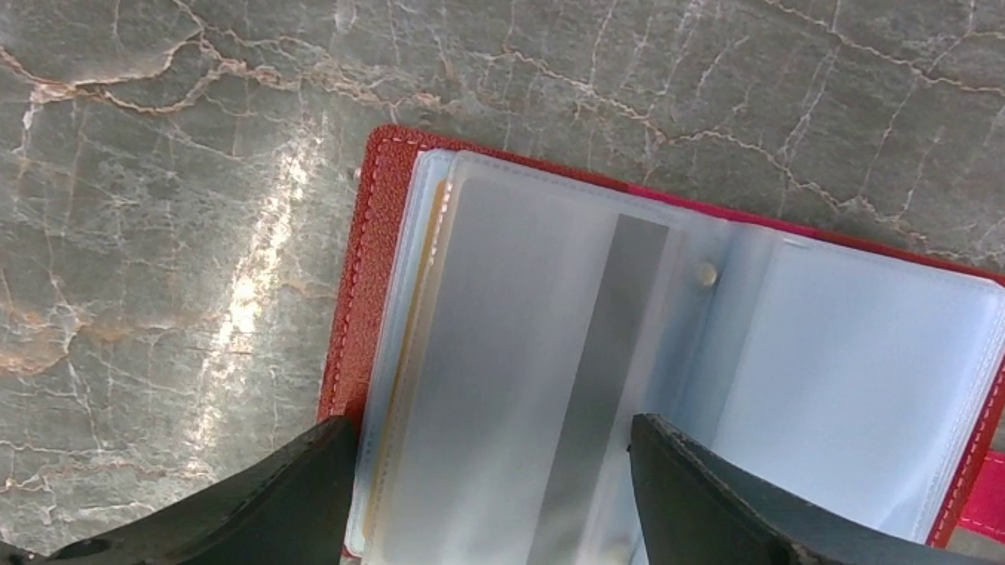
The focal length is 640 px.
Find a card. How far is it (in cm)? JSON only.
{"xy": [526, 368], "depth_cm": 13.6}
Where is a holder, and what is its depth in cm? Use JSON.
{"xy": [821, 368], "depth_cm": 13.8}
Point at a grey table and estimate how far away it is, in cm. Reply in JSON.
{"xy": [97, 220], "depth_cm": 14.6}
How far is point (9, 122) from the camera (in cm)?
14.1
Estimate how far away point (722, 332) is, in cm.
13.9
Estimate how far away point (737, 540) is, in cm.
8.4
